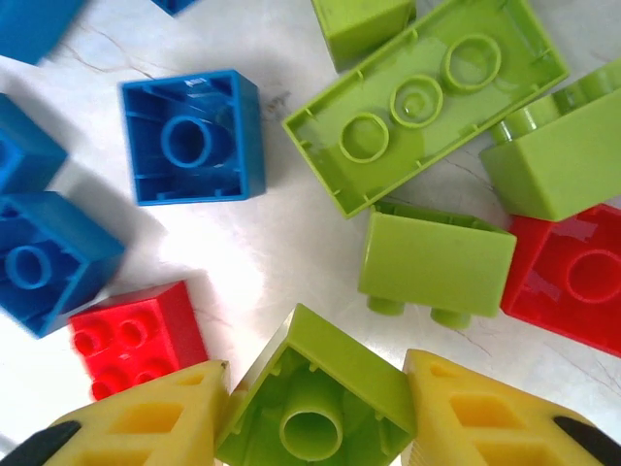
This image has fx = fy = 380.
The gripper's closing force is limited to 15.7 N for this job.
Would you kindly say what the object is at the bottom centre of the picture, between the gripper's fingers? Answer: A green toy building block
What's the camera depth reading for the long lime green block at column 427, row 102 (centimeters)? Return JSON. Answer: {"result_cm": 9.9}
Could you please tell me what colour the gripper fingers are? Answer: Yellow with black parts
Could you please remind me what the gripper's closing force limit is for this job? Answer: The gripper's closing force limit is 15.7 N.
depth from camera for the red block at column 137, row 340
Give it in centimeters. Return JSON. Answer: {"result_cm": 11.2}
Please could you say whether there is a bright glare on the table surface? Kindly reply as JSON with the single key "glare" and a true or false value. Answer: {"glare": true}
